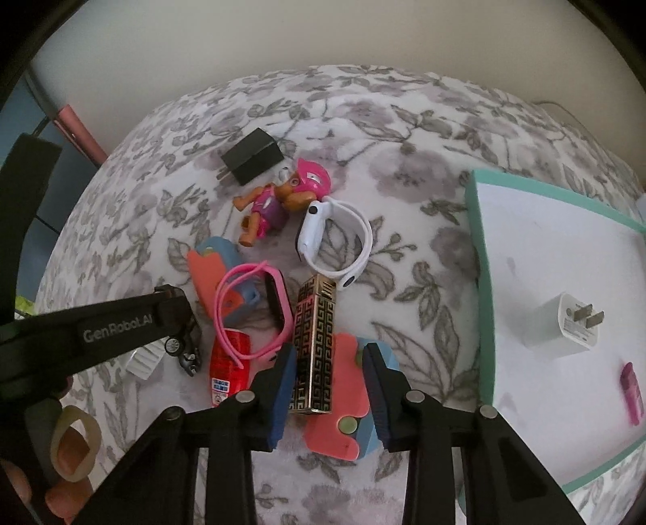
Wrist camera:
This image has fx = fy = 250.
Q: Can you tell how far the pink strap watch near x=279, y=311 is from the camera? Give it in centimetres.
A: 15
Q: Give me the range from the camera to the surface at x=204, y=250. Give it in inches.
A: 7
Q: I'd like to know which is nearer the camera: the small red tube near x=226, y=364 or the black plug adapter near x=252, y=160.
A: small red tube
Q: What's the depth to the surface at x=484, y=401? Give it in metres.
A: 0.11
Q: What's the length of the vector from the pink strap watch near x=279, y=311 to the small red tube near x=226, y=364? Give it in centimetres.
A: 5
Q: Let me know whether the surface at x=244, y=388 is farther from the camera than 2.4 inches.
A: Yes
